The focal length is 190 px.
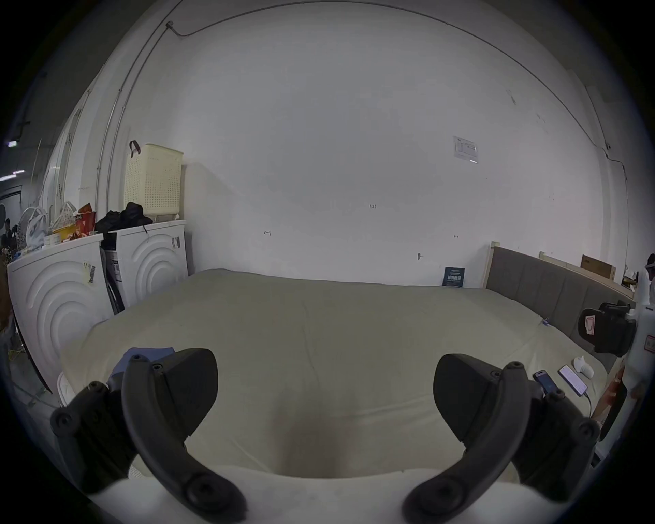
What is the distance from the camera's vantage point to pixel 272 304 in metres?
0.80

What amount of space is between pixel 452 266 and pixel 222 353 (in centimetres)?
140.2

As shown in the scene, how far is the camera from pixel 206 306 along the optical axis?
0.70 metres

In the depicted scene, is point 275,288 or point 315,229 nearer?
point 275,288

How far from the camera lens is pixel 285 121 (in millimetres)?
1025

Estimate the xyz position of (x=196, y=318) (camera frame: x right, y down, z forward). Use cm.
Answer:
(-49.7, 20.9, 60.6)

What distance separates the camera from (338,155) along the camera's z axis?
1.07m

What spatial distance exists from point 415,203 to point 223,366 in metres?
1.26

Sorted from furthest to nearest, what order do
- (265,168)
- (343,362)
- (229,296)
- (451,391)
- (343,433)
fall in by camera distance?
1. (265,168)
2. (229,296)
3. (343,362)
4. (343,433)
5. (451,391)

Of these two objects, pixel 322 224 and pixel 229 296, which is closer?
pixel 229 296

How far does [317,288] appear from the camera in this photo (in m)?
1.03

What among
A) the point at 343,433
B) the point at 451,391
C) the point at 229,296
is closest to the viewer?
the point at 451,391

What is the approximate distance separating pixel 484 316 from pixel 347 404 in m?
0.80

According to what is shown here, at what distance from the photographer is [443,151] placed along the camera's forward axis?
1.01 meters

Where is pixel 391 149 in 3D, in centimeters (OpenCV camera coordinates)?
(39.6, -71.1, 104.1)

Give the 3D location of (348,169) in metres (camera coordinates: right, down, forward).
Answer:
(0.123, -0.569, 1.088)

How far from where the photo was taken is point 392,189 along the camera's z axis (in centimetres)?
110.1

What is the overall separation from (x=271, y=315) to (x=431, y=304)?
0.75 metres

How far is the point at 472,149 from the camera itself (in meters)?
0.98

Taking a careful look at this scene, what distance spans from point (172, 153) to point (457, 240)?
6.755 feet

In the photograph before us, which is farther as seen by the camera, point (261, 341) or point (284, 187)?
point (284, 187)

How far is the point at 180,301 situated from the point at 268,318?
0.45m

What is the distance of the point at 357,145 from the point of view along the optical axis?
1048 mm
